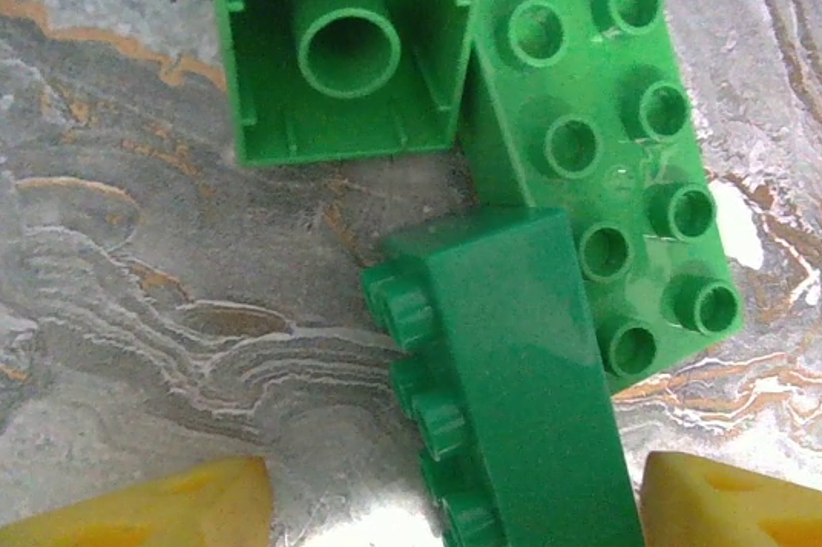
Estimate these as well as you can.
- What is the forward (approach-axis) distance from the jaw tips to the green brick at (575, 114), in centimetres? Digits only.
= 2.0
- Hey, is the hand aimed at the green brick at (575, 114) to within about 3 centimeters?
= nope
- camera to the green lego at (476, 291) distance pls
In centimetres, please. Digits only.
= 7.2
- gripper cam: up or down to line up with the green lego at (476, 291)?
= up
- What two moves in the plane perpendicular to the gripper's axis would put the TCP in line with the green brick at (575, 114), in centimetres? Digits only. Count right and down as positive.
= (1.8, -5.3)
